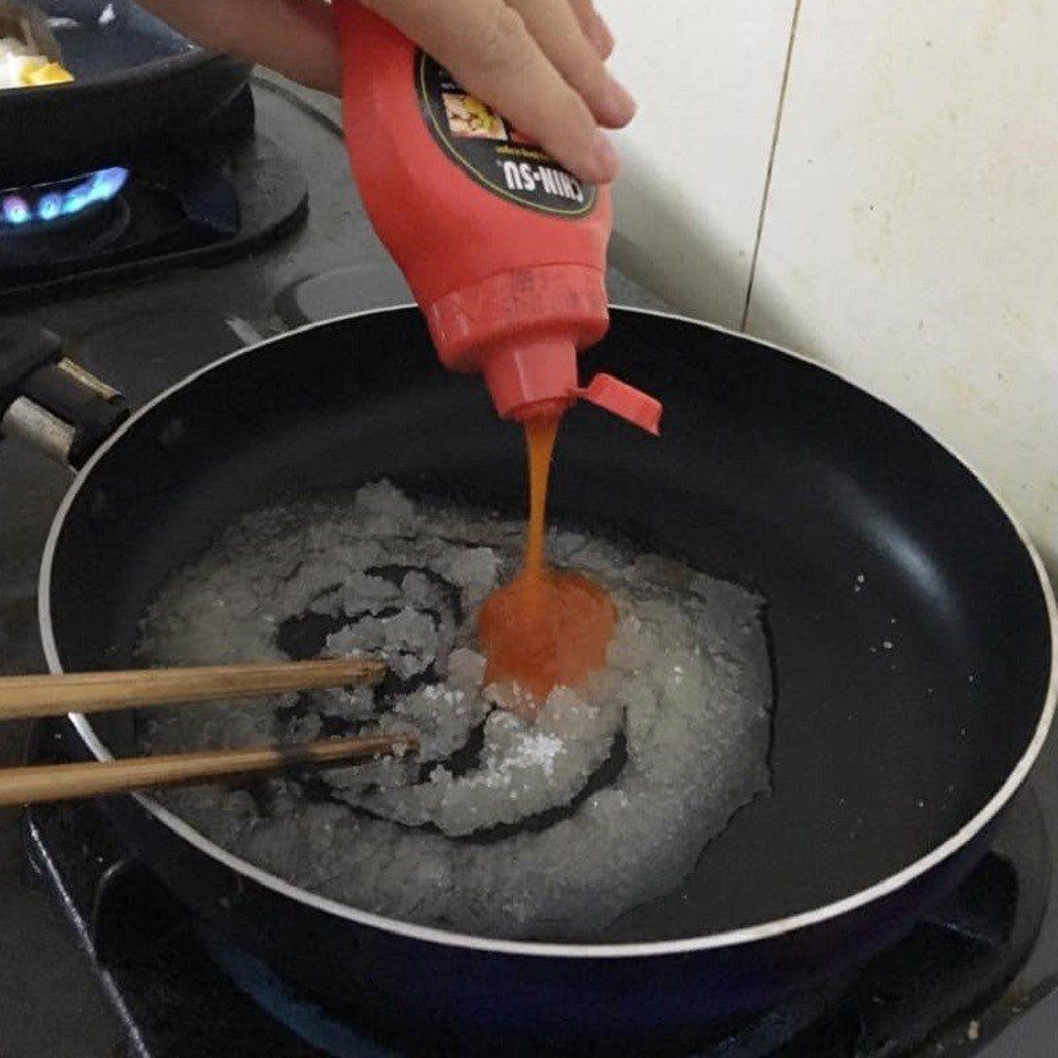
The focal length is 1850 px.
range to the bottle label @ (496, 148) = 0.40 metres
